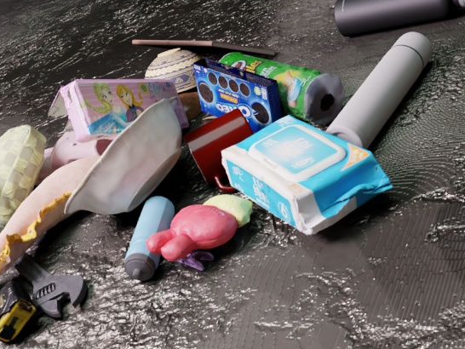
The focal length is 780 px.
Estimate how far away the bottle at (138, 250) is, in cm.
94.6
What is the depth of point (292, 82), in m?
1.073
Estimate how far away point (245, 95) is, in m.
1.079
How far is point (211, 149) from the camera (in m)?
0.982
